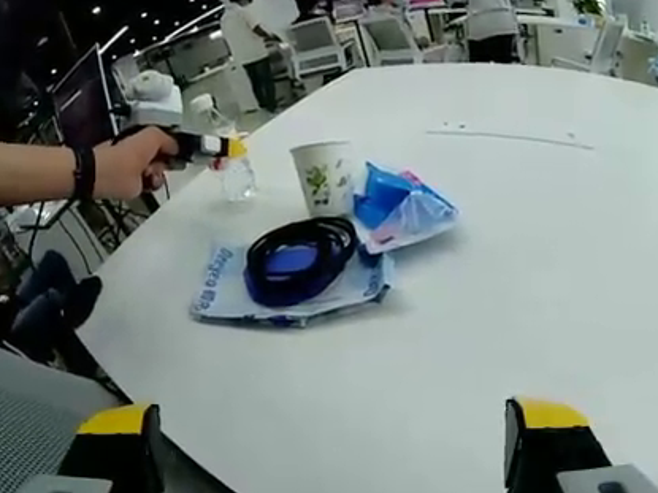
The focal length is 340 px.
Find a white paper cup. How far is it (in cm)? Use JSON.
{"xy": [324, 176], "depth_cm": 34.2}
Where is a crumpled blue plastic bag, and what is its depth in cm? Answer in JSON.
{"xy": [406, 203], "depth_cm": 28.9}
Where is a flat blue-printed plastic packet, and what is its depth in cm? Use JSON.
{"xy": [232, 289], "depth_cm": 34.7}
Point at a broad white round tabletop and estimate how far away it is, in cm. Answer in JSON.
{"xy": [577, 256], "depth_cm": 25.5}
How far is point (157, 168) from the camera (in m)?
0.36
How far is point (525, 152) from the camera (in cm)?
40.4
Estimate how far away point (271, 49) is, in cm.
286.5
